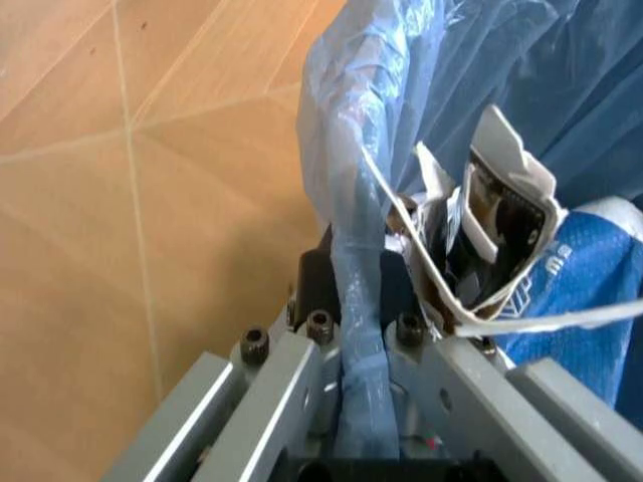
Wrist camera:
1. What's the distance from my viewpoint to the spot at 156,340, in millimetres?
370 millimetres
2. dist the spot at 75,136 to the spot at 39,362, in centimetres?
22.4 centimetres
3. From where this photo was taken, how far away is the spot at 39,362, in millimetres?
348 millimetres
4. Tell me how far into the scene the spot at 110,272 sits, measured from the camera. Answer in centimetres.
38.7 centimetres
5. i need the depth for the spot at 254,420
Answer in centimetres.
6.7 centimetres
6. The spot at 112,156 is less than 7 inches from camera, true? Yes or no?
no
